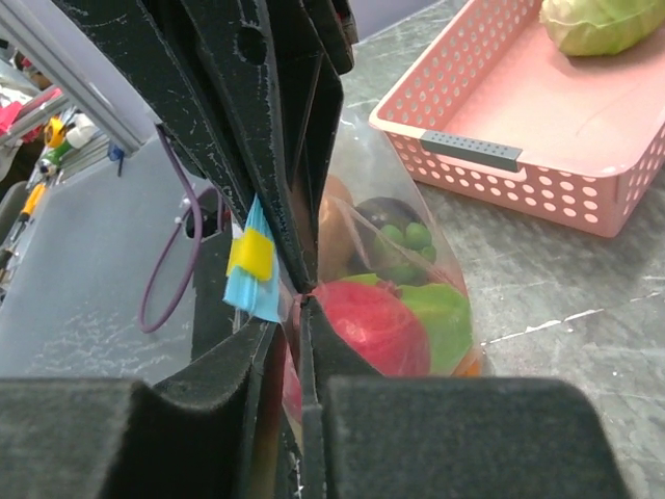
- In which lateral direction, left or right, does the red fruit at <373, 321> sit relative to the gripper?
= right
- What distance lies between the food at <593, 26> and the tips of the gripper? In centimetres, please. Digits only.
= 40.3
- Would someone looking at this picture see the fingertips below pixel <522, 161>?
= yes
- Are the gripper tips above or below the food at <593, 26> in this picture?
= below
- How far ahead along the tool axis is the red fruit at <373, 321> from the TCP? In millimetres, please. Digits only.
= 15
